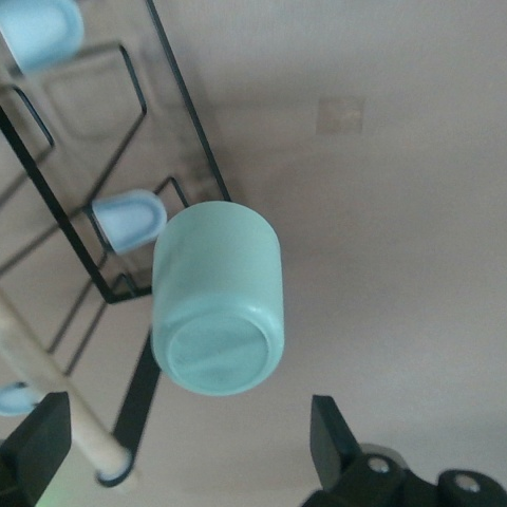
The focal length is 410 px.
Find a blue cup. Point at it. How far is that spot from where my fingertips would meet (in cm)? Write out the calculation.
Where the fingertips would meet: pixel (194, 403), depth ≈ 16.4 cm
Blue cup: pixel (217, 264), depth ≈ 18.7 cm
Ahead = object depth - fingertip depth = 18.7 - 16.4 = 2.3 cm
Right of the fingertips ≈ 0.9 cm
Down from the fingertips ≈ -5.5 cm
Distance = sqrt(ahead^2 + right^2 + down^2) = sqrt(2.3^2 + 0.9^2 + (-5.5)^2) = 6.0 cm
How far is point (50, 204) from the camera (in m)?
0.31
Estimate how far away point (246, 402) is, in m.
0.41
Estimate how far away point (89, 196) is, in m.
0.31
